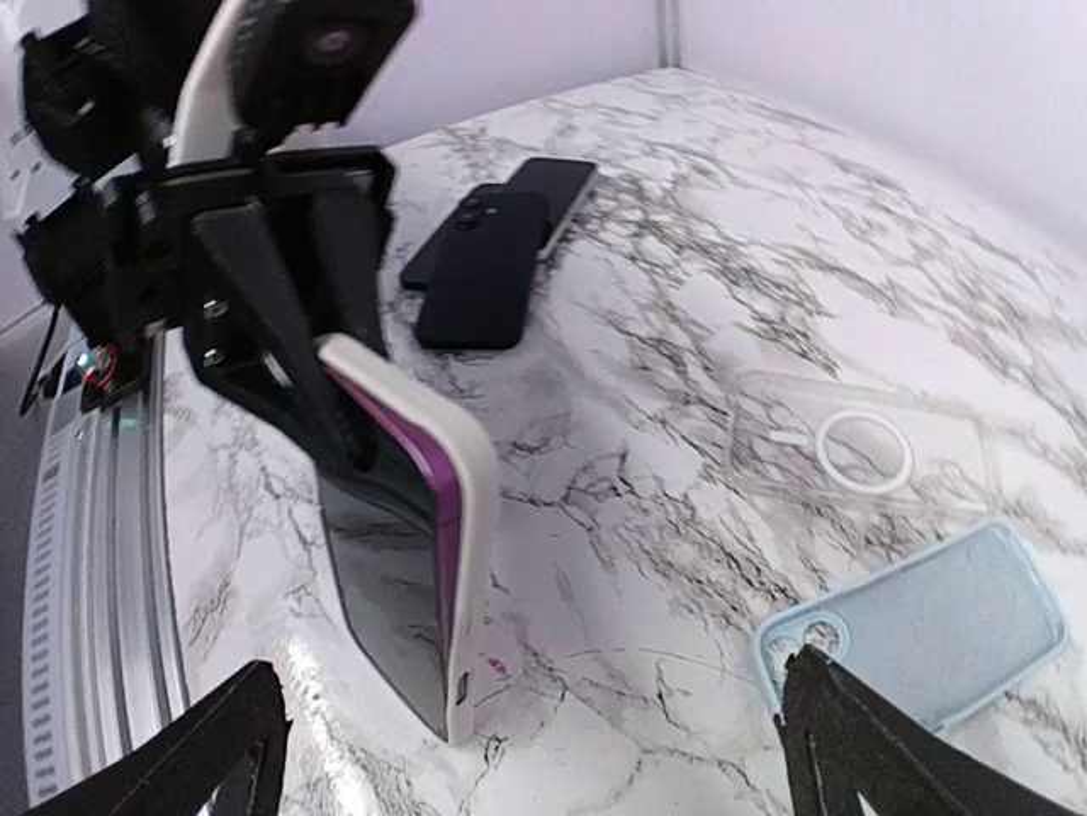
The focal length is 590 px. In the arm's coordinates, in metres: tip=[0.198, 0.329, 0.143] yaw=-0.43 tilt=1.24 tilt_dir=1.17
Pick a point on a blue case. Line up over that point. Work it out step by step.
Blue case: pixel (960, 619)
Where the gripper would land: (572, 789)
Offset right in the image ≈ 0.176 m
Offset up in the image ≈ 0.040 m
Image right, in the arm's axes = (cos(yaw), sin(yaw)) = (cos(-0.43), sin(-0.43)) = (0.909, -0.417)
Image up, in the arm's axes = (-sin(yaw), cos(yaw)) = (0.417, 0.909)
Move = offset right × image right + offset up × image up = 0.176 × (0.909, -0.417) + 0.040 × (0.417, 0.909) = (0.177, -0.037) m
New position = tip + move = (0.198, 0.329) + (0.177, -0.037) = (0.375, 0.292) m
Length of the move = √(0.177² + (-0.037)²) = 0.181 m
Lined up already (within 0.02 m)? 0.181 ≥ 0.02, so no
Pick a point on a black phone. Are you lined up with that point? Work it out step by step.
Black phone: pixel (484, 267)
Where the gripper would land: (572, 789)
Offset right in the image ≈ -0.040 m
Offset up in the image ≈ 0.310 m
Image right, in the arm's axes = (cos(yaw), sin(yaw)) = (cos(-0.43), sin(-0.43)) = (0.909, -0.417)
Image up, in the arm's axes = (-sin(yaw), cos(yaw)) = (0.417, 0.909)
Move = offset right × image right + offset up × image up = -0.040 × (0.909, -0.417) + 0.310 × (0.417, 0.909) = (0.093, 0.298) m
New position = tip + move = (0.198, 0.329) + (0.093, 0.298) = (0.291, 0.627) m
Length of the move = √(0.093² + 0.298²) = 0.312 m
Lined up (within 0.02 m)? 0.312 ≥ 0.02, so no
